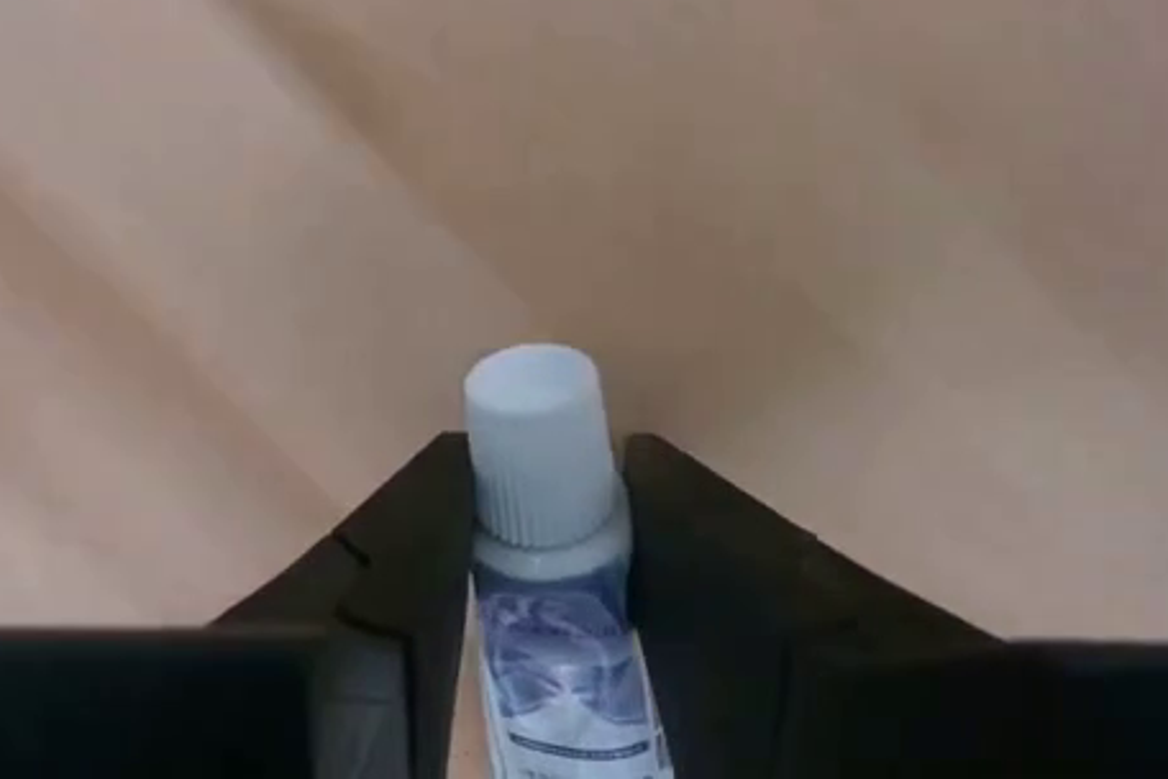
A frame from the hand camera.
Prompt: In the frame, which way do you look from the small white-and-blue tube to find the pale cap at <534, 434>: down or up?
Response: up

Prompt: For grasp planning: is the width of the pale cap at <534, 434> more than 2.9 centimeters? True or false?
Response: false

